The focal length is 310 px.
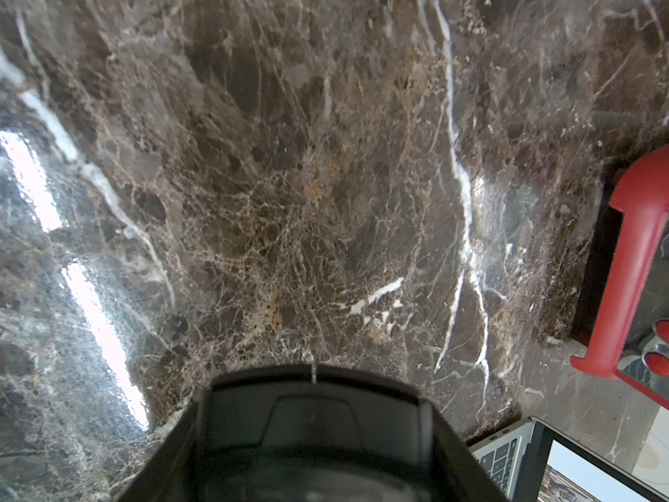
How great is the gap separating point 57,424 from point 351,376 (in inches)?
6.36

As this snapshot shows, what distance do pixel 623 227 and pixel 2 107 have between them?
13.55 inches

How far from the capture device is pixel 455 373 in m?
0.255

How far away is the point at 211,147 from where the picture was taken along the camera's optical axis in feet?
0.418

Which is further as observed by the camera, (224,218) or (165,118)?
(224,218)

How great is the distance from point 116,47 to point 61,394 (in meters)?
0.144

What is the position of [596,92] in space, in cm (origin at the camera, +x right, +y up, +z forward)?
(17.0, 9.8, 21.6)

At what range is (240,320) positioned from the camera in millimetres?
161

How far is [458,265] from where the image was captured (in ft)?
0.706

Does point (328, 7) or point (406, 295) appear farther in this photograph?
point (406, 295)

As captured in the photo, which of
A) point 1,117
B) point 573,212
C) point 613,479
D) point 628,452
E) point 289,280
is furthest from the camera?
point 628,452

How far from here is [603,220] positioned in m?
0.270

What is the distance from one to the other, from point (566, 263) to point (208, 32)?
29.5cm

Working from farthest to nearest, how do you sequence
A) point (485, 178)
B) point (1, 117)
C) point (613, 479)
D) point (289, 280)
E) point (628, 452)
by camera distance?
point (628, 452), point (613, 479), point (485, 178), point (289, 280), point (1, 117)

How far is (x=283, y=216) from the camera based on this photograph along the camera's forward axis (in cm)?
15.1

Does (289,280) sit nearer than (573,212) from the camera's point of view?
Yes

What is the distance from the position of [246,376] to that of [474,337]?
8.90 inches

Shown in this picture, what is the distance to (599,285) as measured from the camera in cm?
30.3

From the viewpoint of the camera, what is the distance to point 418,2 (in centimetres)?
14.5

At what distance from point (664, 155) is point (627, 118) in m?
0.033

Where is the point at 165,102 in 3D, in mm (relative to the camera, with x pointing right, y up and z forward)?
(-67, 55, 115)

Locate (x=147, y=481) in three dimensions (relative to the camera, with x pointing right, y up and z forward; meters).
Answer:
(-0.039, -0.045, 0.062)

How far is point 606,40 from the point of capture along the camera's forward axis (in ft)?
0.667
